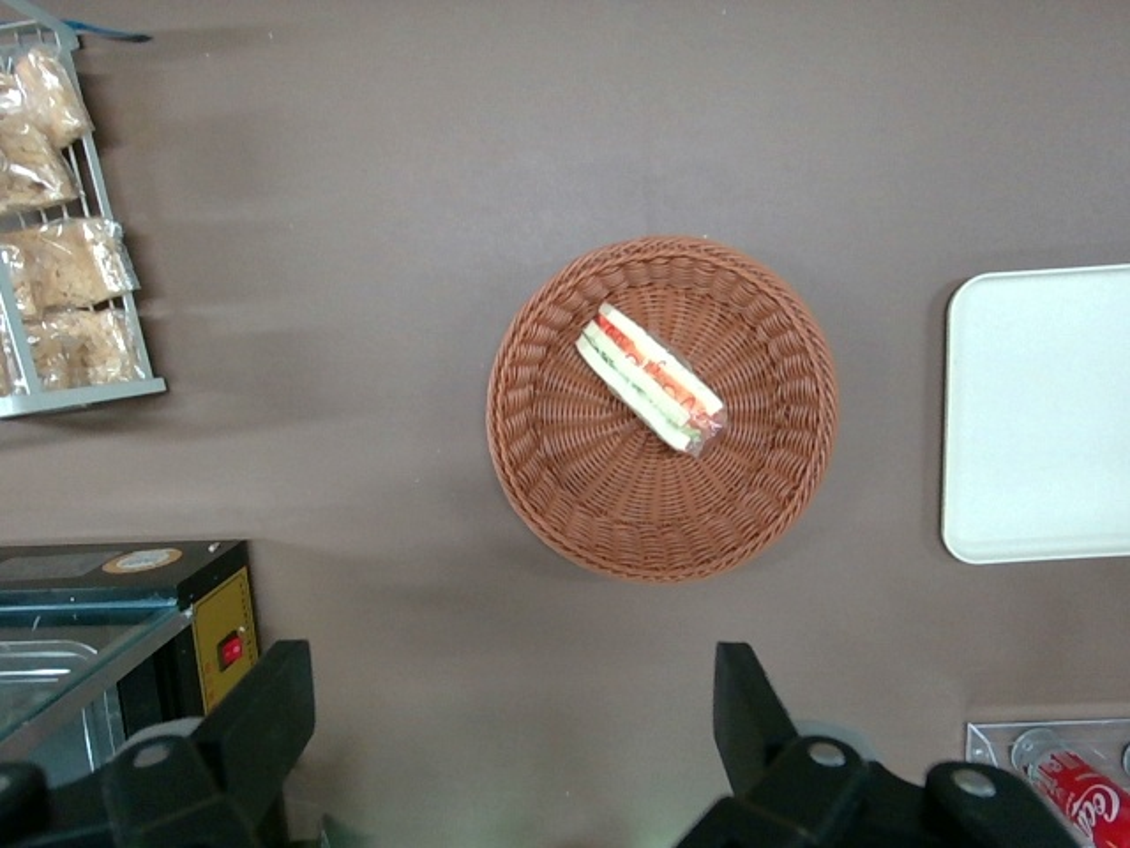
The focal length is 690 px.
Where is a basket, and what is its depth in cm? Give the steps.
Pixel: (601, 513)
Edge pixels: (488, 408), (837, 408)
Size in pixels = 837 - 488 = 349 px
Actual size ~ 28.9 cm
Distance = focal length * actual size / size in pixels = 690 * 28.9 / 349 = 57.1 cm
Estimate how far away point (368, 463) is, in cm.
64.2
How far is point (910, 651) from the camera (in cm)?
66.0
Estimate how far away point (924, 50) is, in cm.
57.1
